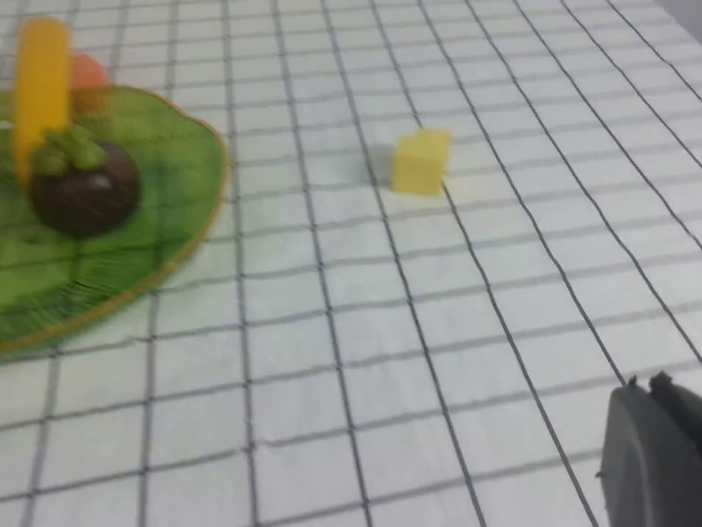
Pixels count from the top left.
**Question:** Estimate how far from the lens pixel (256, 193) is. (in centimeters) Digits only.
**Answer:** 45.5

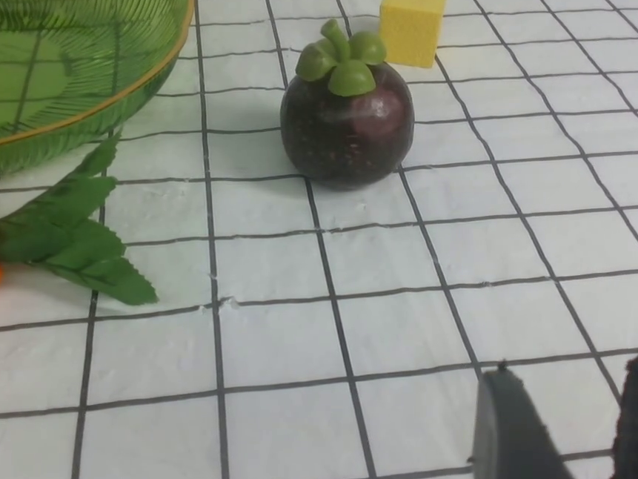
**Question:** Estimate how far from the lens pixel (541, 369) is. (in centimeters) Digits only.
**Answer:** 24.7

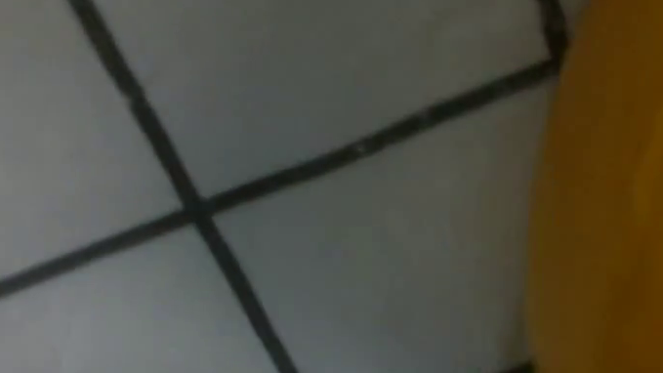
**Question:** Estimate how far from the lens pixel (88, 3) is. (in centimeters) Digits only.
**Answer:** 10.5

